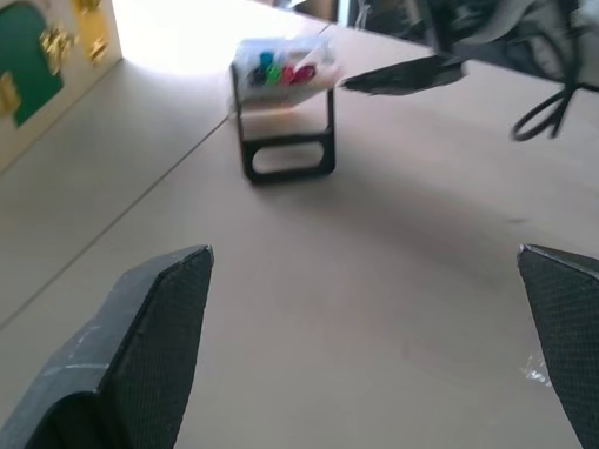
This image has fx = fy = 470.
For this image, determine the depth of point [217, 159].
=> approximately 380 mm
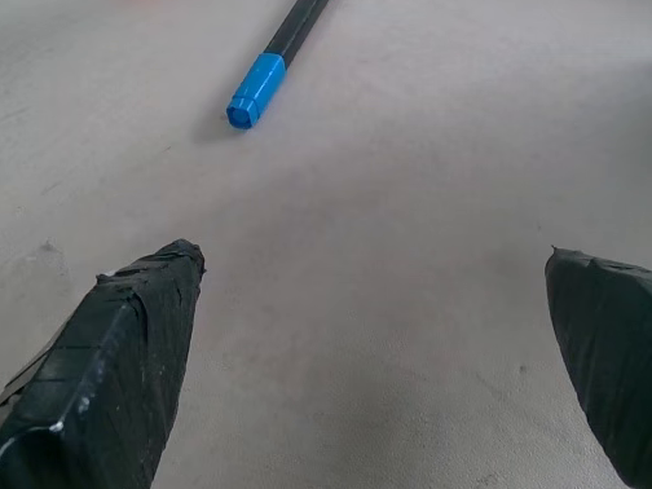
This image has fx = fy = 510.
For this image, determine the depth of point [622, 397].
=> approximately 76 mm
